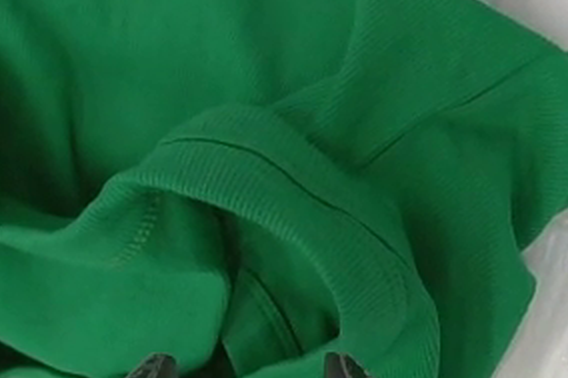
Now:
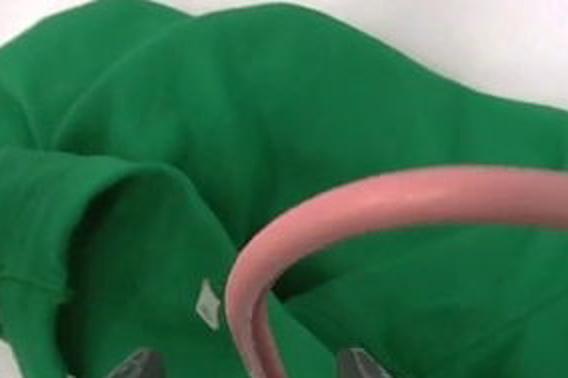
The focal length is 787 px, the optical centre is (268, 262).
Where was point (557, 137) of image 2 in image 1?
out of view
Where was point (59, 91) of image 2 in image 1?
out of view
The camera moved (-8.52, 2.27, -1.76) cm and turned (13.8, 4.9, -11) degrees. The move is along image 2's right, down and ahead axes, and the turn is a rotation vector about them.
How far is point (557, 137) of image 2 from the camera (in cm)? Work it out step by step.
Same point in image 1: out of view, so can't triangulate
Depth by eye ≈ 26.9 cm
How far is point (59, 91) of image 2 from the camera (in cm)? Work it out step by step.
Same point in image 1: out of view, so can't triangulate
Depth by eye ≈ 33.7 cm
